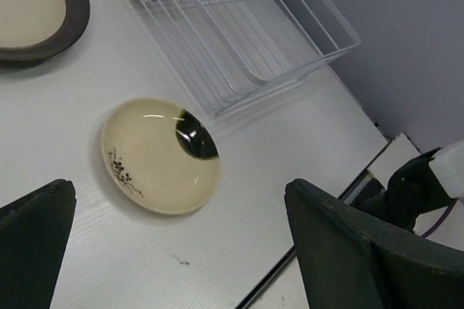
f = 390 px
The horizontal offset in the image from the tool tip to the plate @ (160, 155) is 3.5cm left.
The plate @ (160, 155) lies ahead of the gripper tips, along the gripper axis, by 19.8cm.
